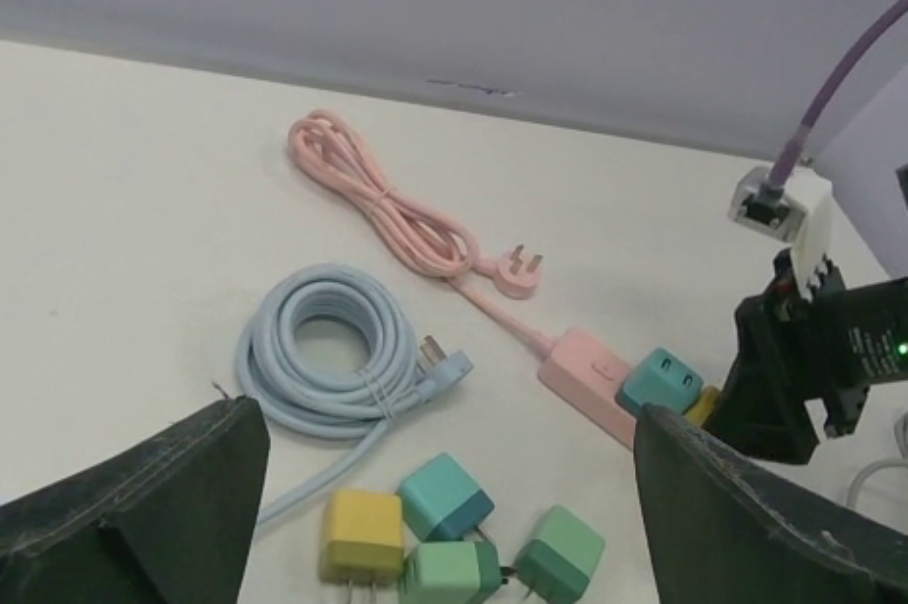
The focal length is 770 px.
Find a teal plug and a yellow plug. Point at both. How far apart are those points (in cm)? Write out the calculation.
Teal plug: pixel (555, 565), depth ≈ 43.9 cm
Yellow plug: pixel (359, 552), depth ≈ 39.9 cm
Gap across the image ≈ 10.8 cm
Depth gap = 43.9 - 39.9 = 4.0 cm
Total distance = sqrt(gap across the image^2 + depth gap^2) = sqrt(10.8^2 + 4.0^2) = 11.5 cm
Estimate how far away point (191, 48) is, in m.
0.641
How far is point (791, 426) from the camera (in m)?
0.442
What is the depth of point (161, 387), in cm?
43.8
